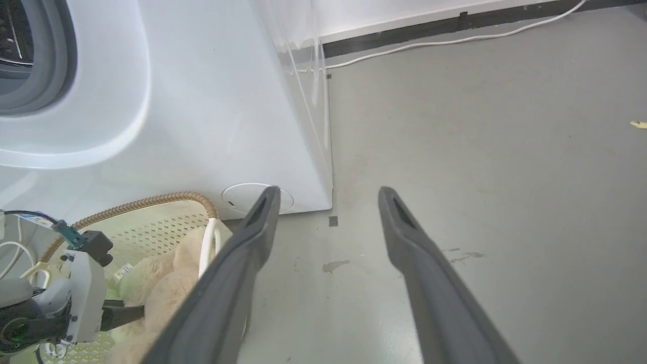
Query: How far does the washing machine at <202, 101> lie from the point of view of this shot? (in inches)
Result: 9.4 in
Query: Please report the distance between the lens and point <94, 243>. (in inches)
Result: 11.6 in
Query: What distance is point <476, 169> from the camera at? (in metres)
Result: 0.458 m
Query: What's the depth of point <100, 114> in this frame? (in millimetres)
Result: 274 mm
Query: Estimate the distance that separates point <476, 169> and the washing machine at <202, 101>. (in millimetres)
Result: 466 mm
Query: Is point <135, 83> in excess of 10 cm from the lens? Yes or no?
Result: Yes
